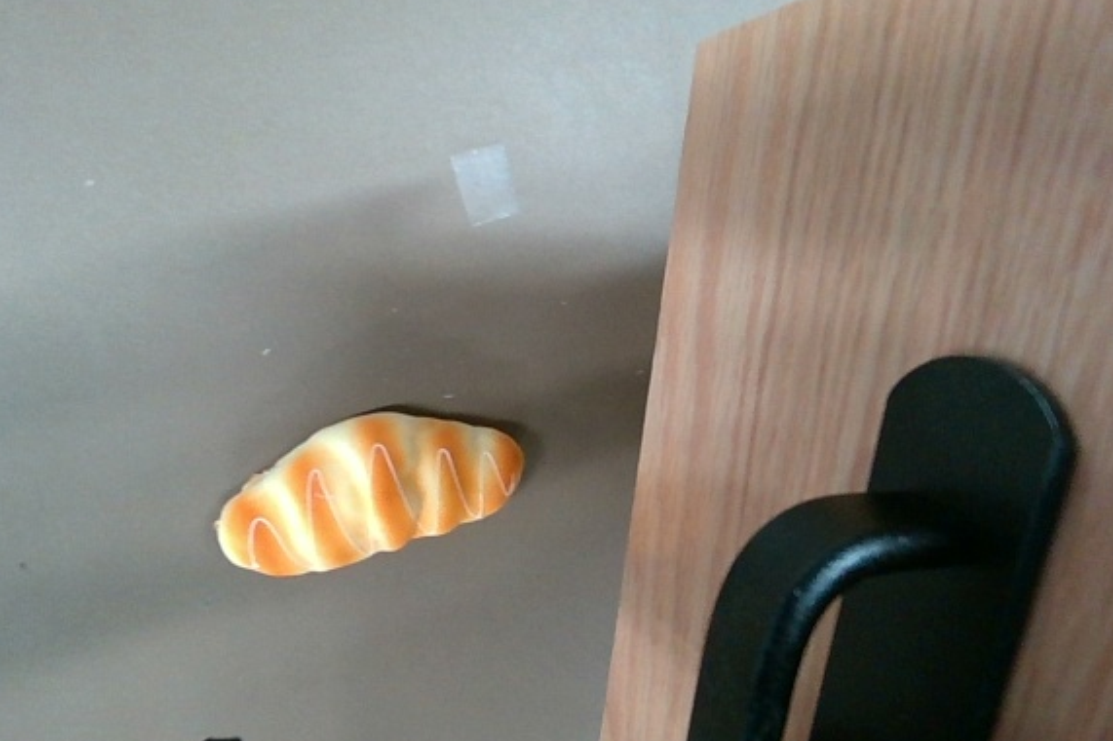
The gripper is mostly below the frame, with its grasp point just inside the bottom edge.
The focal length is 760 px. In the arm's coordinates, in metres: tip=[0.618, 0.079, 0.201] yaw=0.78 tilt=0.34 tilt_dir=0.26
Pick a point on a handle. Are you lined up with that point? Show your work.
Handle: pixel (805, 634)
Going straight down, the gripper lands at: (366, 470)
Gap right in the picture ≈ 0.035 m
Gap up in the picture ≈ 0.047 m (as if seen from straight overhead; perspective puts the point's pixel below the landing spot)
Picture right, in the arm's axes = (cos(yaw), sin(yaw)) = (cos(0.78), sin(0.78)) = (0.711, 0.703)
Picture up, in the arm's axes = (-sin(yaw), cos(yaw)) = (-0.703, 0.711)
Move = gap right × picture right + gap up × picture up = 0.035 × (0.711, 0.703) + 0.047 × (-0.703, 0.711) = (-0.008, 0.058) m
New position = tip + move = (0.618, 0.079) + (-0.008, 0.058) = (0.610, 0.137) m
Distance to move = √((-0.008)² + 0.058²) = 0.059 m
Lined up (within 0.02 m)? 0.059 ≥ 0.02, so no
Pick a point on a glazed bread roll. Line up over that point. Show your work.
Glazed bread roll: pixel (371, 494)
Going straight down, the gripper lands at: (366, 470)
Gap right in the picture ≈ 0.001 m
Gap up in the picture ≈ -0.011 m
Picture right, in the arm's axes = (cos(yaw), sin(yaw)) = (cos(0.78), sin(0.78)) = (0.711, 0.703)
Picture up, in the arm's axes = (-sin(yaw), cos(yaw)) = (-0.703, 0.711)
Move = gap right × picture right + gap up × picture up = 0.001 × (0.711, 0.703) + (-0.011) × (-0.703, 0.711) = (0.008, -0.007) m
New position = tip + move = (0.618, 0.079) + (0.008, -0.007) = (0.626, 0.072) m
Distance to move = √(0.008² + (-0.007)²) = 0.011 m
Lined up to begin with (within 0.02 m)? 0.011 < 0.02, so yes
